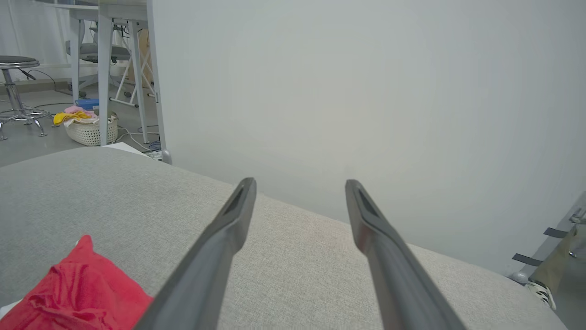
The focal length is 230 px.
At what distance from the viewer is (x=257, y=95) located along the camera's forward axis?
0.644 meters

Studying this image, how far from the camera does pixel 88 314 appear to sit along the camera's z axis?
0.607 ft

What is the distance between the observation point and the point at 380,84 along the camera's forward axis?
513 millimetres

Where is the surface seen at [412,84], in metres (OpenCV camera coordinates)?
(0.266, -0.176, 0.489)

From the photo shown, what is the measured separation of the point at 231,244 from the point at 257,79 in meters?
0.613

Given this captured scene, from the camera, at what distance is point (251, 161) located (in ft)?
2.427

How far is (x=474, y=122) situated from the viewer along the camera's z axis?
18.49 inches

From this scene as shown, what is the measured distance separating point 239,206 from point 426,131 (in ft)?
1.791

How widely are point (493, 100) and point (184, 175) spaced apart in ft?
2.232

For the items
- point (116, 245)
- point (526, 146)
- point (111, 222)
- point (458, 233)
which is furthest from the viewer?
point (458, 233)

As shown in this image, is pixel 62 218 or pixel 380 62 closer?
pixel 62 218

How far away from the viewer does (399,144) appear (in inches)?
21.48

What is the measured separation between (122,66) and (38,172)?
10.765ft

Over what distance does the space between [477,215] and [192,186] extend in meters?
0.667

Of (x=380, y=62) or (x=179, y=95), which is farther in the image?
(x=179, y=95)

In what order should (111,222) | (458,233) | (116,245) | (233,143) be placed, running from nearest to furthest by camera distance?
(116,245) < (111,222) < (458,233) < (233,143)

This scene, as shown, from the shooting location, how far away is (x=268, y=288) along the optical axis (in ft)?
0.930

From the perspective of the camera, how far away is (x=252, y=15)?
0.567m

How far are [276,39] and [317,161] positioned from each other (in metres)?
0.336

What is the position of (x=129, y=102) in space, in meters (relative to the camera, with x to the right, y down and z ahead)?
(-1.701, -0.650, 2.329)

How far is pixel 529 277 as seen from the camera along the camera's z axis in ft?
1.775

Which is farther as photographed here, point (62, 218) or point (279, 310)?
point (62, 218)

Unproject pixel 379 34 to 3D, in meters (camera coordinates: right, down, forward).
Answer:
(0.190, -0.280, 0.478)
